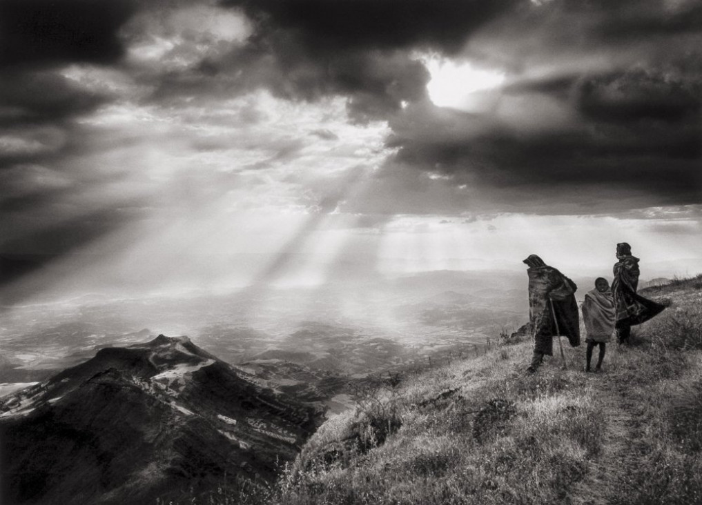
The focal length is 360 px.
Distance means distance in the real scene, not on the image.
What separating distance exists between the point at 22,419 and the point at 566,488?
82.0 feet

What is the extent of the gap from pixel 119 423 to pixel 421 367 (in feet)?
89.6

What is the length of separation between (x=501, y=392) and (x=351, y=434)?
5234 mm

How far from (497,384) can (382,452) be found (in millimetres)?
5164

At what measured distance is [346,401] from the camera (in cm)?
4025

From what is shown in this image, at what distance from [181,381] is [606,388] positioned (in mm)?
21054

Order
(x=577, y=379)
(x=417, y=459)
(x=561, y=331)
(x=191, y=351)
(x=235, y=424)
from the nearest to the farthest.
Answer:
(x=417, y=459) → (x=577, y=379) → (x=561, y=331) → (x=235, y=424) → (x=191, y=351)

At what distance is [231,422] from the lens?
2053 cm

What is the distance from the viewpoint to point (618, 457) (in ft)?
20.2

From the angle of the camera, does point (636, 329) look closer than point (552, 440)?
No

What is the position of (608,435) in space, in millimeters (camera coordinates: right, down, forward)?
(5012, 3567, 6949)

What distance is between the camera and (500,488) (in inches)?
226

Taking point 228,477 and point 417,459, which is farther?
point 228,477

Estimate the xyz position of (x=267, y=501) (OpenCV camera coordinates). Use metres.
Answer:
(-1.72, 5.15, 7.37)

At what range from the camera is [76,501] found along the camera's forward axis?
14.6m

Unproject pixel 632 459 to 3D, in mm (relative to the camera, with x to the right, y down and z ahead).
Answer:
(4724, 3479, 5988)

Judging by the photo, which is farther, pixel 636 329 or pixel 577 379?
pixel 636 329

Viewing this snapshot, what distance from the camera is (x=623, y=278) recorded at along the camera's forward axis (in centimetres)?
1197

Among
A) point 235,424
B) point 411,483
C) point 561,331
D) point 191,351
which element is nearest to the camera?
point 411,483

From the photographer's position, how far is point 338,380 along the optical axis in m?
50.3

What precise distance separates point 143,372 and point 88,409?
473 cm

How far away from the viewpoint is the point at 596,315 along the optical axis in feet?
35.7

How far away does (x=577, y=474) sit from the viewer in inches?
228
